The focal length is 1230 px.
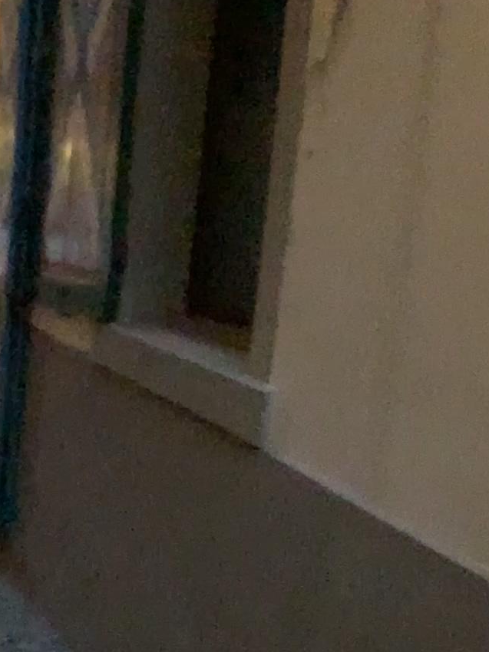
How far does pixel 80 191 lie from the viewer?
4.27 m

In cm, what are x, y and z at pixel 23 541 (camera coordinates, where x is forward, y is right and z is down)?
(472, -85, 83)

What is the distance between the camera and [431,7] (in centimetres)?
235

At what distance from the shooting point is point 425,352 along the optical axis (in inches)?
89.7

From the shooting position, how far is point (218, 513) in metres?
3.03

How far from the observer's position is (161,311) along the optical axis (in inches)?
150

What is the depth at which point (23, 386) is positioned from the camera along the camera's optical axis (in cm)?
477

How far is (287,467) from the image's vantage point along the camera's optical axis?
2.73 metres

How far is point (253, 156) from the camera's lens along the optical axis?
381cm

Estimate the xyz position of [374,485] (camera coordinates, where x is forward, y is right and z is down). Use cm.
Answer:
(240, 26, 31)

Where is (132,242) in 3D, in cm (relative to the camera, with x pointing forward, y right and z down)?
(390, -35, -26)

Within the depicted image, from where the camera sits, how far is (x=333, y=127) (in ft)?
8.79
